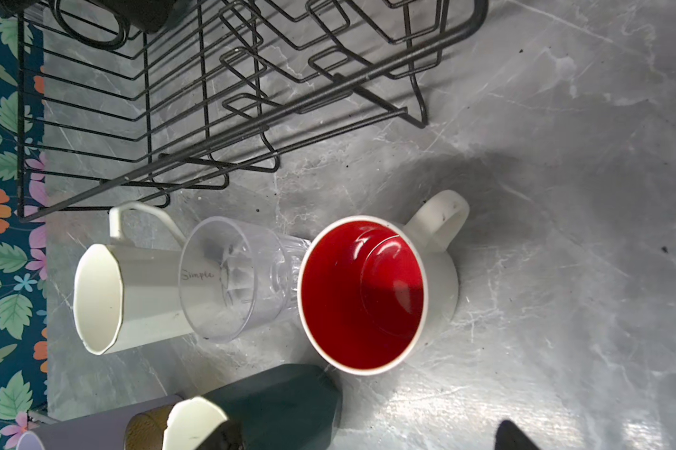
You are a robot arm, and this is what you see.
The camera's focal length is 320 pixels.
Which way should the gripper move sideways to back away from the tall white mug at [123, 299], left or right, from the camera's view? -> right
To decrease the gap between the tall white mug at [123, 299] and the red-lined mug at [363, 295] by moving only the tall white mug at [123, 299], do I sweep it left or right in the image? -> right
